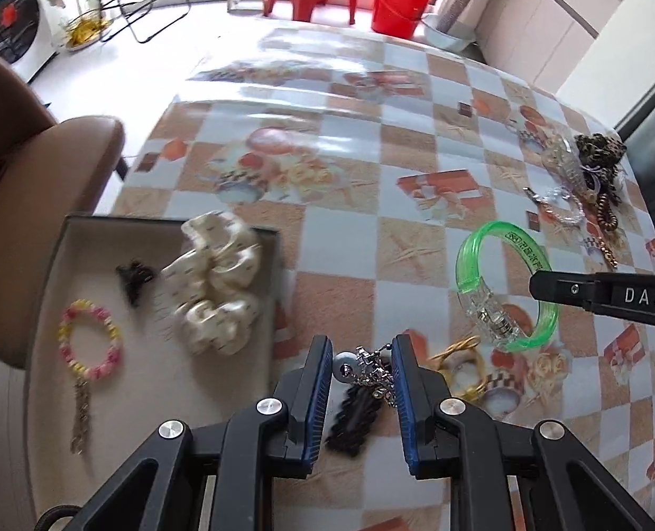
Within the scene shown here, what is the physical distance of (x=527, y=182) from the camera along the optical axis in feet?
1.12

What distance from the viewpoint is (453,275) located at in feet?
0.92

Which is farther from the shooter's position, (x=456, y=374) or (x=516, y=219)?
(x=516, y=219)

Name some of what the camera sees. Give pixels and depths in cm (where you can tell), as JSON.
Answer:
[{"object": "pink-yellow bead bracelet", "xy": [89, 339]}, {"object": "cream scrunchie", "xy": [216, 281], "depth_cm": 22.1}, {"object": "shallow box", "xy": [94, 223], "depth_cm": 23.3}, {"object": "black hair clip", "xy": [356, 415], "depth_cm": 22.1}, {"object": "grey bead", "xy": [344, 367], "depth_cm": 12.9}, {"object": "small black clip", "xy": [134, 278], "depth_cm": 23.3}]

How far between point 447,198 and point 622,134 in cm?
57.8

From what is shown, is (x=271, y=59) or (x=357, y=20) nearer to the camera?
(x=271, y=59)

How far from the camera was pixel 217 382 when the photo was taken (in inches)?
8.71

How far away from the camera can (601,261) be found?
0.31 m

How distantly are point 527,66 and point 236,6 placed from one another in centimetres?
163.5

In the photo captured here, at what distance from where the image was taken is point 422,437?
0.226 ft

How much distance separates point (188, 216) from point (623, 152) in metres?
0.61

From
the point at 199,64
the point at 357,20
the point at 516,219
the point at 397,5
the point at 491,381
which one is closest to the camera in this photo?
the point at 491,381

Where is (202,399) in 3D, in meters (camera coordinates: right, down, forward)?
(-0.094, 0.098, 0.215)

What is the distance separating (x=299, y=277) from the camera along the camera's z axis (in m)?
0.27

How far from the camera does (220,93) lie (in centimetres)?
34.3

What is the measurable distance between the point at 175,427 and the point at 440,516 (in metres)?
0.24

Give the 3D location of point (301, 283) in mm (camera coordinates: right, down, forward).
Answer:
(-21, 14, 264)

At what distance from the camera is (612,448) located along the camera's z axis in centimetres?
21.4
